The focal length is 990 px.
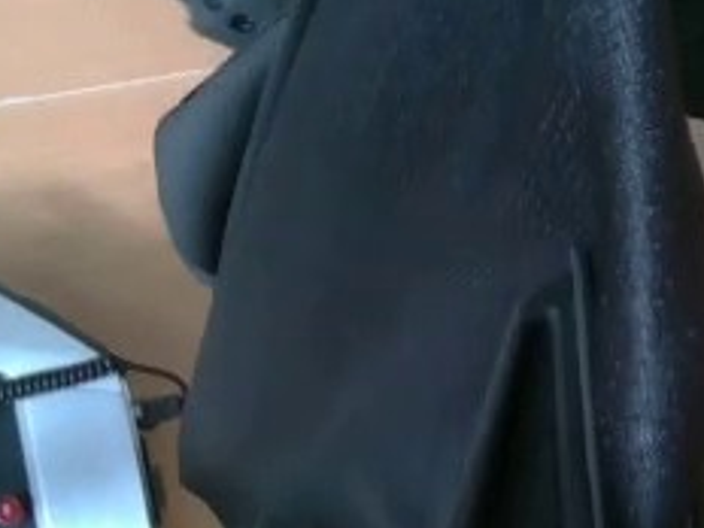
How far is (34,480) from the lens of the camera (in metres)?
0.970

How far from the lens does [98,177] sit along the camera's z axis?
129.5 cm

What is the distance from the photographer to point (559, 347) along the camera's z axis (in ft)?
0.361

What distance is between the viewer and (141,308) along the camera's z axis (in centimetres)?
126.4

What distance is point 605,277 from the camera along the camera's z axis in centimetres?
10.7

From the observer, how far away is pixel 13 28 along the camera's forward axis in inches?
52.16

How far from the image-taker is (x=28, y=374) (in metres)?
0.987

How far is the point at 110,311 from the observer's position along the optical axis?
1258 mm

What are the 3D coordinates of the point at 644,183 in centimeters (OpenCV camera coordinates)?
(3.1, -0.8, 9.9)

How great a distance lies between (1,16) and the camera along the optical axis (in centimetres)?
132.6
